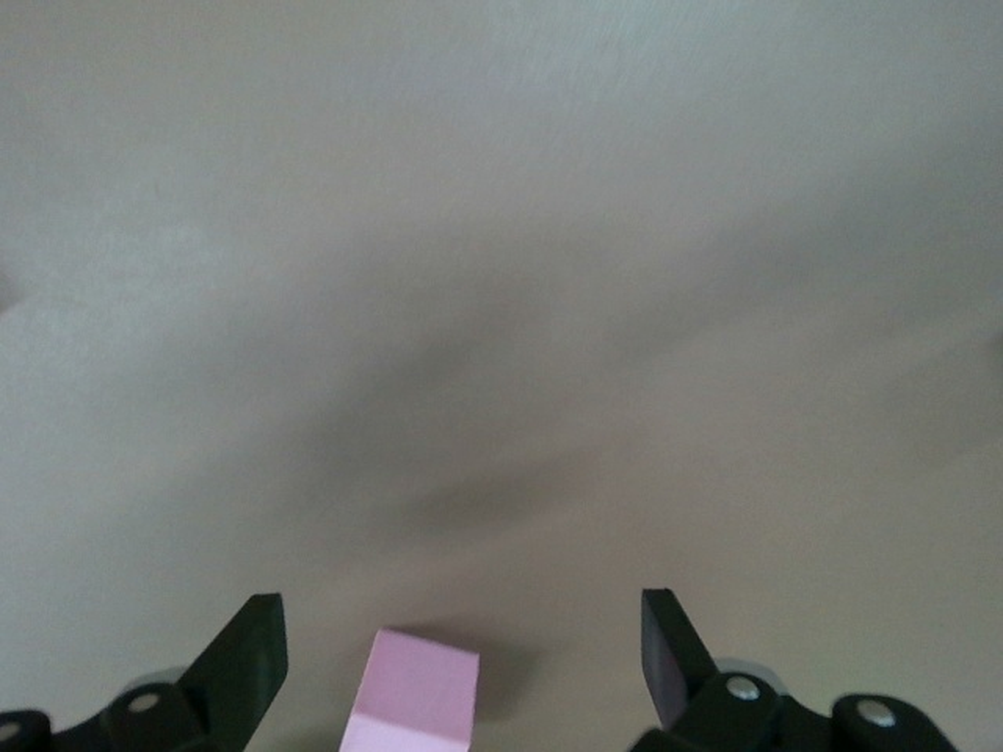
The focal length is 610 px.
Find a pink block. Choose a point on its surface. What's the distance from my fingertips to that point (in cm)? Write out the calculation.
Where the fingertips would meet: at (465, 599), depth ≈ 16.4 cm
Pink block: at (416, 696), depth ≈ 32.1 cm
Ahead = object depth - fingertip depth = 32.1 - 16.4 = 15.7 cm
Right of the fingertips ≈ -3.7 cm
Down from the fingertips ≈ 11.0 cm
Straight-line distance = √(ahead² + right² + down²) = √(15.7² + (-3.7)² + 11.0²) = 19.5 cm
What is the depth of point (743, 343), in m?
0.28
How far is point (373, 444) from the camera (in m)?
0.31
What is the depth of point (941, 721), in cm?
37.2
